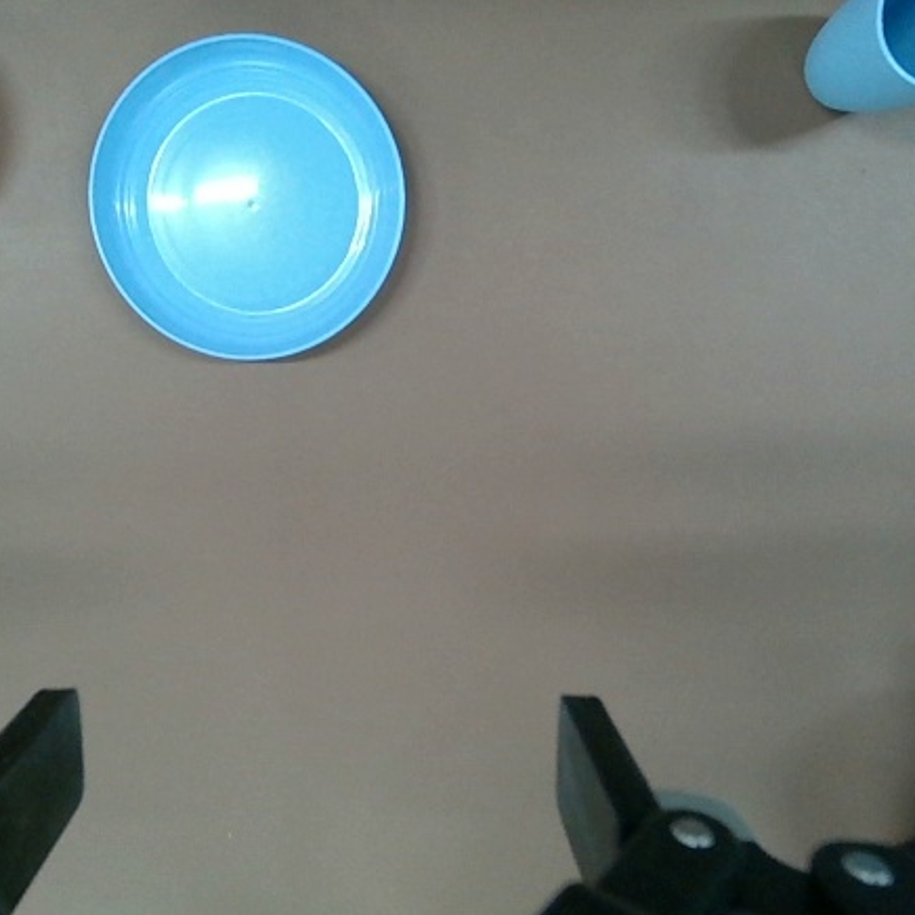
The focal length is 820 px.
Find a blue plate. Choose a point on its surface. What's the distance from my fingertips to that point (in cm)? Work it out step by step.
Where the fingertips would meet: at (327, 714), depth: about 16.4 cm
Blue plate: at (246, 175), depth: about 52.0 cm
Ahead = object depth - fingertip depth = 52.0 - 16.4 = 35.6 cm
Right of the fingertips: about -7.5 cm
Down from the fingertips: about -21.6 cm
Total distance = sqrt(ahead^2 + right^2 + down^2) = sqrt(35.6^2 + (-7.5)^2 + (-21.6)^2) = 42.3 cm
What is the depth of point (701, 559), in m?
0.554
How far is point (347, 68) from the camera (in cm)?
51.4
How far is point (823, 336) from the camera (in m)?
0.528
